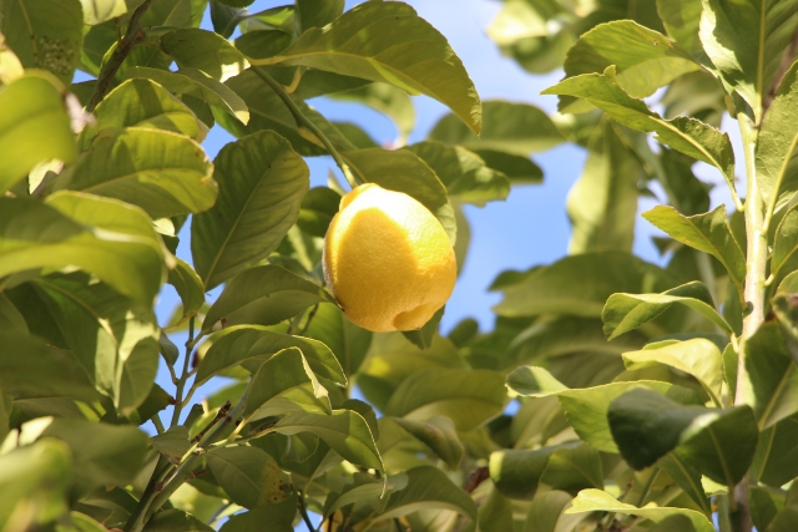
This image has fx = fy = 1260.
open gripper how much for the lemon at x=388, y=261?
Probably around 63 millimetres.
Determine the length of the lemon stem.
I'd guess 84 millimetres.
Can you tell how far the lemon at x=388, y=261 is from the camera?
I'd say 610 millimetres.
